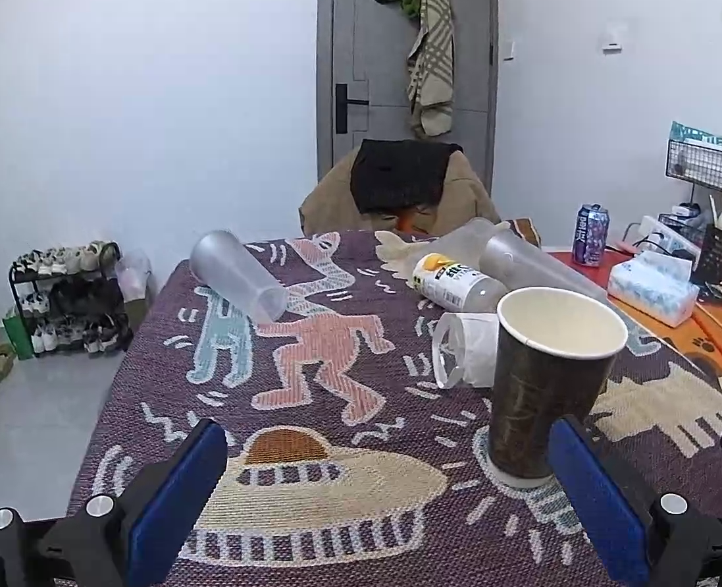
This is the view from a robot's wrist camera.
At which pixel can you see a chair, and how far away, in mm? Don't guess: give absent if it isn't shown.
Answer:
[331, 198], 1223 mm
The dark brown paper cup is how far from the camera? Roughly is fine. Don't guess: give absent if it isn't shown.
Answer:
215 mm.
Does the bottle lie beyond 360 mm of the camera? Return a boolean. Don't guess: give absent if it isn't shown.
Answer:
True
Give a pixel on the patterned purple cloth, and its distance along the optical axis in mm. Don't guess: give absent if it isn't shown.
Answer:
[320, 578], 208 mm
